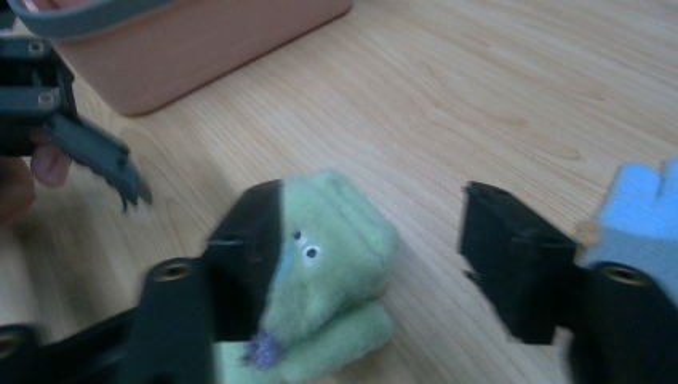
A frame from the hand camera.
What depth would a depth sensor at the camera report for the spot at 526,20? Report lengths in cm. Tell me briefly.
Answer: 31.9 cm.
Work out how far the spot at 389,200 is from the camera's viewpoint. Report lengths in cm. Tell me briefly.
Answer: Looks like 21.8 cm.
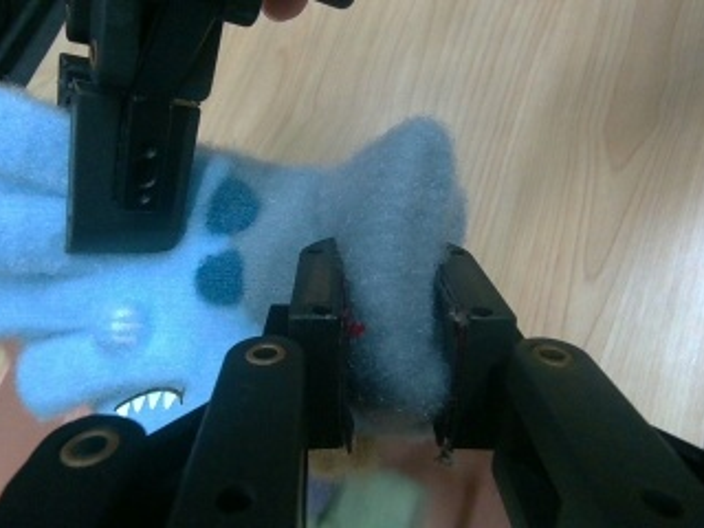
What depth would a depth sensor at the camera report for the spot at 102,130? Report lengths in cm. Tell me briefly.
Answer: 9.3 cm.
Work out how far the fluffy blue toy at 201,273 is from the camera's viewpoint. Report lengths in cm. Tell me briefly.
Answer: Looks like 11.1 cm.
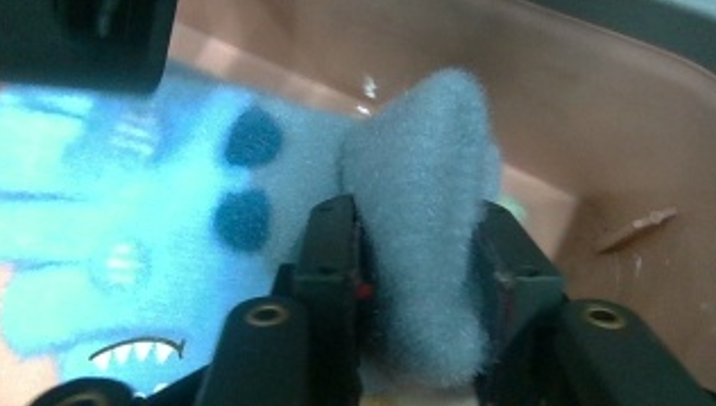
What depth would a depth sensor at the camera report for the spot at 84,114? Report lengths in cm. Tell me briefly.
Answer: 9.3 cm.
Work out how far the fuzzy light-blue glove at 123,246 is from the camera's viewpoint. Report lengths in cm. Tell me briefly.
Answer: Looks like 9.5 cm.
